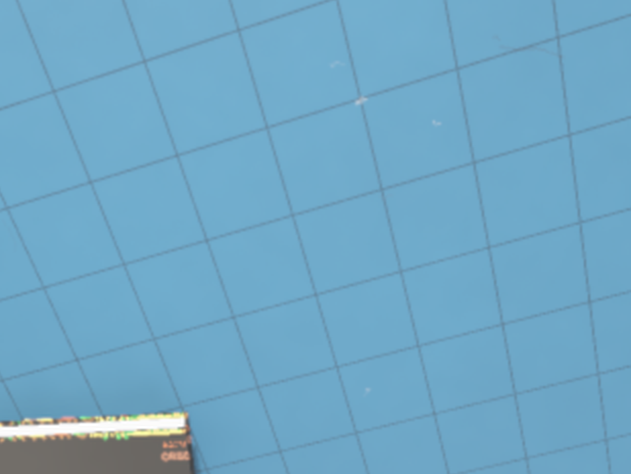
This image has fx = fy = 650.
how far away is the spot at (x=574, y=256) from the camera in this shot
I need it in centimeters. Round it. 23 cm, roughly.
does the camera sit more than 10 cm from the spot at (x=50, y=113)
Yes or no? Yes
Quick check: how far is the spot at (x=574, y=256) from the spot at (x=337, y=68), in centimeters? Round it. approx 10 cm
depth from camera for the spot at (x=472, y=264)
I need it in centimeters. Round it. The spot at (x=472, y=264) sits about 23 cm away.
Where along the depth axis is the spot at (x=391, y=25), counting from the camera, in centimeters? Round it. It's roughly 20 cm from the lens.
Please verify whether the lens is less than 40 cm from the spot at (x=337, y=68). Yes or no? Yes
